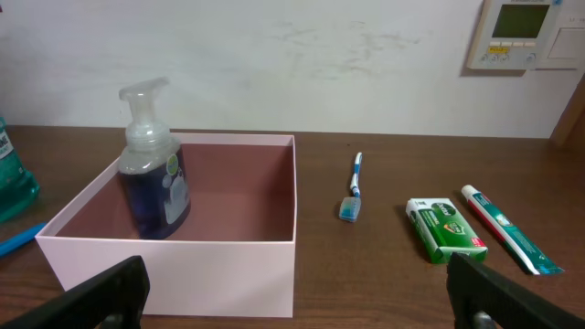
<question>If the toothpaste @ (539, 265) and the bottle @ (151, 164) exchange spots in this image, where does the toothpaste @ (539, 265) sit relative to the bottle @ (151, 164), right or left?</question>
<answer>left</answer>
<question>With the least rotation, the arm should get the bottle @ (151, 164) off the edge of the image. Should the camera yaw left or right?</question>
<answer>right</answer>
